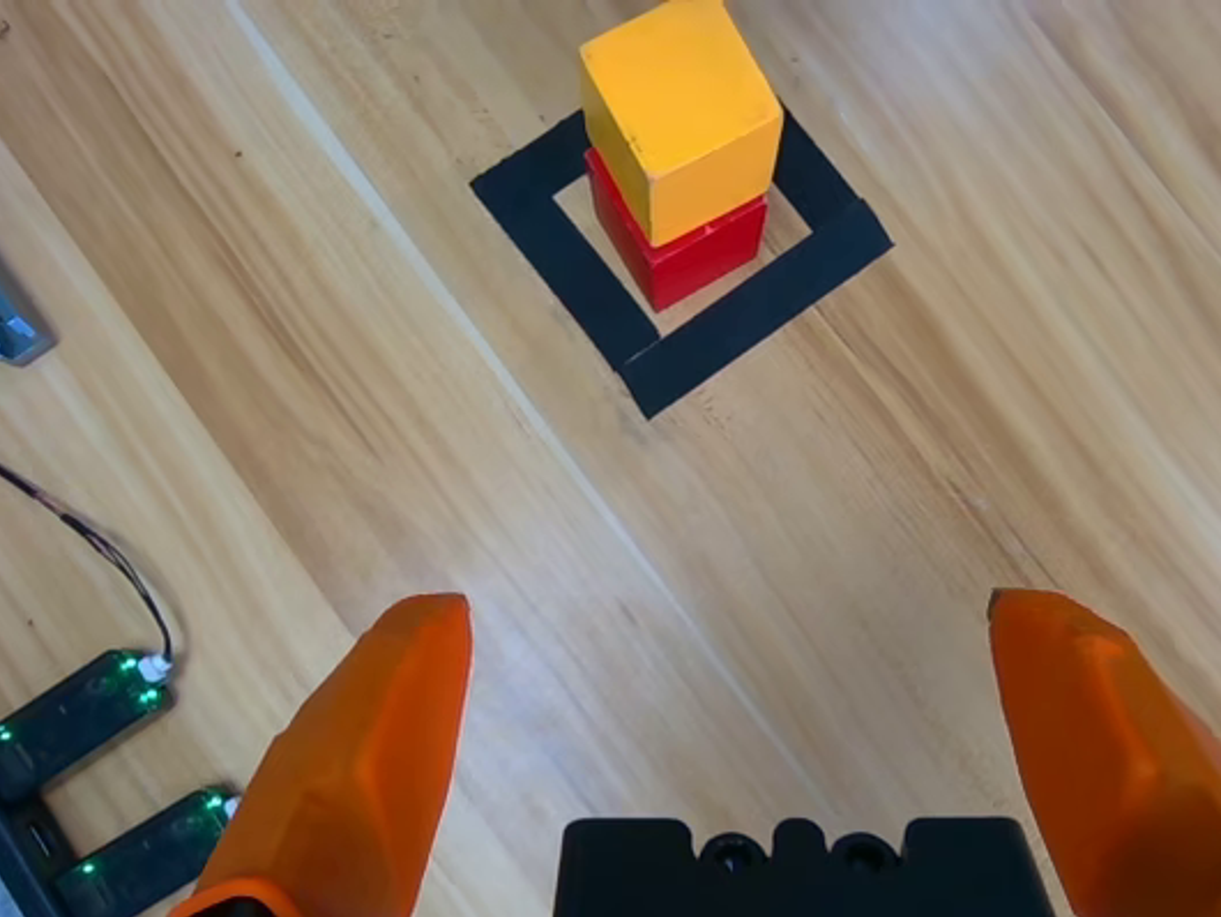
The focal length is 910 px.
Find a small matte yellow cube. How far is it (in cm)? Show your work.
Pixel: (683, 114)
Opposite edges: (603, 157), (761, 72)
Apparent size = sqrt((761 - 603)^2 + (157 - 72)^2) = 179 px
Physical size ≈ 4.7 cm
Depth = focal length * physical size / apparent size = 910 * 4.7 / 179 = 23.9 cm
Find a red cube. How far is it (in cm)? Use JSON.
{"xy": [673, 270], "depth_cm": 27.6}
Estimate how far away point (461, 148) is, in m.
0.30
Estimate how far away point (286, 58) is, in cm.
30.5
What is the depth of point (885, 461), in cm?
29.8
